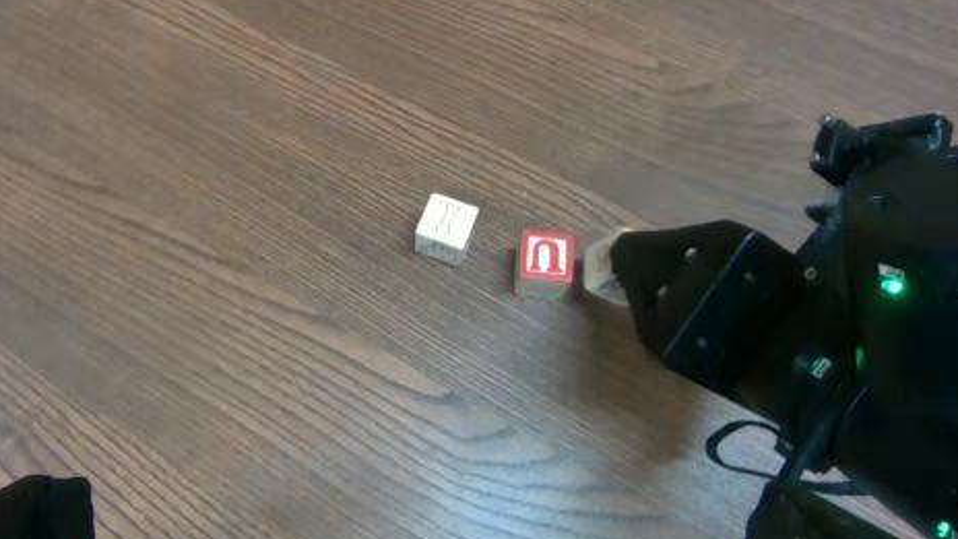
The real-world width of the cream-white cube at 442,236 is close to 1.3 inches.
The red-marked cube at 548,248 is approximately 1.3 inches in width.
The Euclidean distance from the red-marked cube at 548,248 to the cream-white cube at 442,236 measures 2.4 inches.
